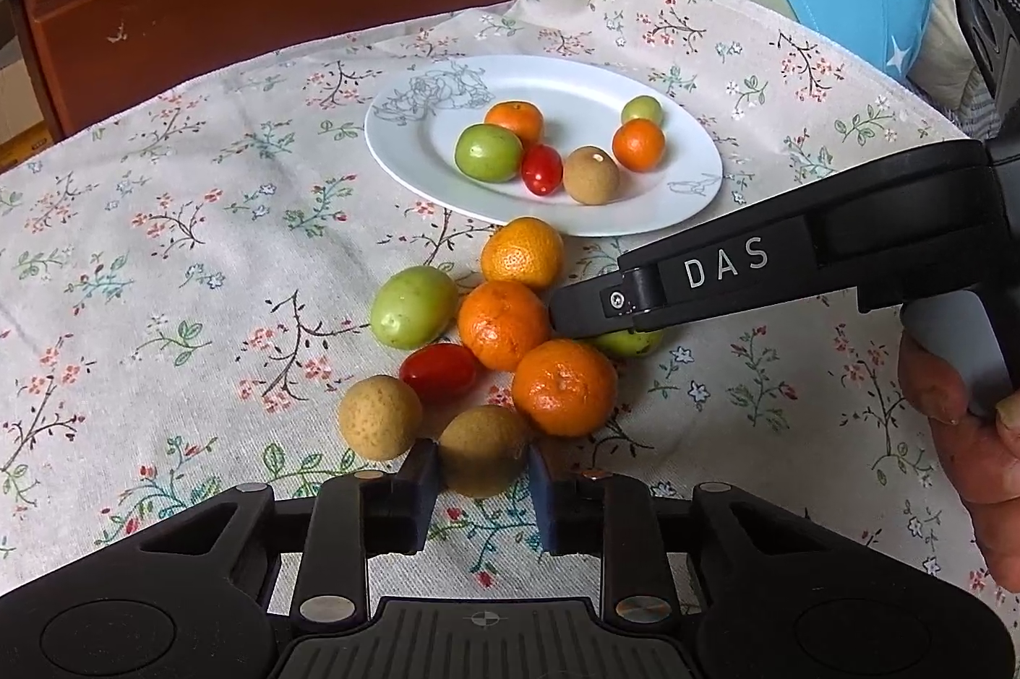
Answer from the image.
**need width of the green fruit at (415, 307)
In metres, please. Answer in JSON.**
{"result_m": 0.035}

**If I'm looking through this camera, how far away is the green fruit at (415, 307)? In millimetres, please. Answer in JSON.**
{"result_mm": 187}

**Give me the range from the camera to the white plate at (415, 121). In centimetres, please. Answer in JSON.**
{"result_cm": 29.2}

